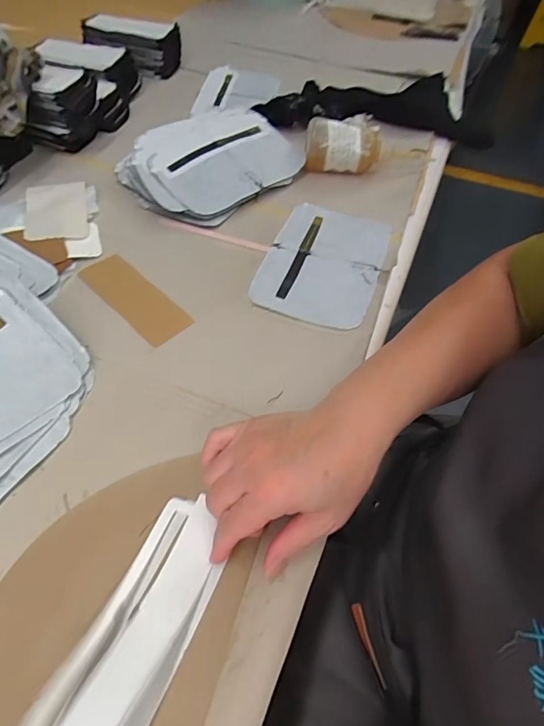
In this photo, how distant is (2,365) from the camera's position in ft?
1.243

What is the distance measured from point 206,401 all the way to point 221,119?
0.453 m

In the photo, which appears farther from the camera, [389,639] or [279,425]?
[389,639]

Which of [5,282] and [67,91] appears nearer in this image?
[5,282]

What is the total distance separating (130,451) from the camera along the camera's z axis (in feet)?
1.217

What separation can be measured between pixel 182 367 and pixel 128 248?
0.195 metres

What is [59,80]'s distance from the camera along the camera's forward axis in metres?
0.587

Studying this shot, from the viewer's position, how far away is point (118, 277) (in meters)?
0.502

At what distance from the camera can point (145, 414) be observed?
394 mm

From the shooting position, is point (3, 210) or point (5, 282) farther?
point (3, 210)

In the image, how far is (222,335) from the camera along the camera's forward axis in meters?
0.450

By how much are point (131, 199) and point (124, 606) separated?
1.605 feet

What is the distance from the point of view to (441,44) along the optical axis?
0.991m

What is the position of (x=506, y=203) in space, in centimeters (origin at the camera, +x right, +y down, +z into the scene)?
(121.3, -82.8, 228.3)

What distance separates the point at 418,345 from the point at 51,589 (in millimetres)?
322

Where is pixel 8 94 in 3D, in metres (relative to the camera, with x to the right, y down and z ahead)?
(-0.327, -0.333, 0.547)

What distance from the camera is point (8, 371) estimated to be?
1.243 ft

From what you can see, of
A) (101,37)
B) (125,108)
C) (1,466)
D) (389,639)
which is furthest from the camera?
(101,37)

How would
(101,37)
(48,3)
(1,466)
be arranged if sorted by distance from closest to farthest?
1. (1,466)
2. (101,37)
3. (48,3)

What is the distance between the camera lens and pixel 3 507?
33.5cm

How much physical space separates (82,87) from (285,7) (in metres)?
0.745

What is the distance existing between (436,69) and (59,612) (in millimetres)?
1229

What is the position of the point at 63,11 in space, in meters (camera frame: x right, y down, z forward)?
(-0.553, -0.934, 1.171)
